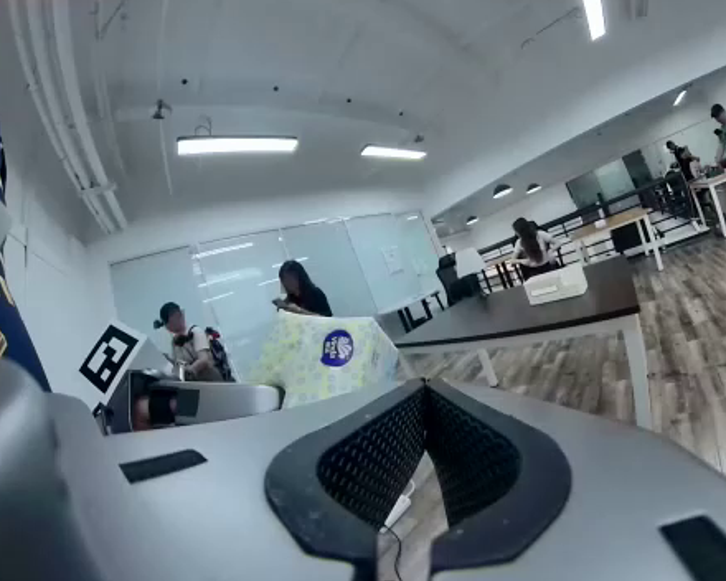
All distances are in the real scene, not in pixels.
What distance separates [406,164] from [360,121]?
5.965 ft

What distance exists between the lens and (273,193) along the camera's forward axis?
352.2 centimetres

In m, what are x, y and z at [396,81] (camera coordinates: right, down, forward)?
(0.316, -2.822, 2.701)

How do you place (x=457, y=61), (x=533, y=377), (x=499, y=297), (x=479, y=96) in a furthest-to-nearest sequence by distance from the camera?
(x=479, y=96) > (x=457, y=61) > (x=533, y=377) > (x=499, y=297)

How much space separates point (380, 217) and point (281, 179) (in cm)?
178.8

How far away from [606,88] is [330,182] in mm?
4620

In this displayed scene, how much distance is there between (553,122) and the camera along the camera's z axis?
8.269 ft

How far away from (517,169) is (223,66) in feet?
14.368

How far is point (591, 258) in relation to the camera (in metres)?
3.022

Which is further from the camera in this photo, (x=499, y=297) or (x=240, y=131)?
(x=240, y=131)

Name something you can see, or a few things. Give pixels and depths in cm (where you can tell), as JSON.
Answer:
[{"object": "packet", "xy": [317, 358]}, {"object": "container", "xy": [556, 284], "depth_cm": 78.9}]

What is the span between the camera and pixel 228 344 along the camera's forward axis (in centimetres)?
288.7

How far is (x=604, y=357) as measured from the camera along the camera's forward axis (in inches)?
47.82

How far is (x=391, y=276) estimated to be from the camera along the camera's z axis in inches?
166.40

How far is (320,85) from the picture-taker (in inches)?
99.21

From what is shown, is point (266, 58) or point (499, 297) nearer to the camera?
point (499, 297)

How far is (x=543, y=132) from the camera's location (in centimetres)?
268.9

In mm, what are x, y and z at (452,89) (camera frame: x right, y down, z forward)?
(1247, -3110, 2950)
